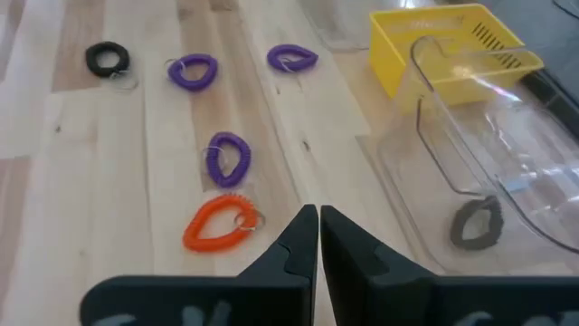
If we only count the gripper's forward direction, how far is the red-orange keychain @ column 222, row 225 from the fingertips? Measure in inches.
~4.2 in.
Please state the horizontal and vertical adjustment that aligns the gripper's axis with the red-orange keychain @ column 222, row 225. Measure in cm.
6.5 cm left; 7.1 cm down.
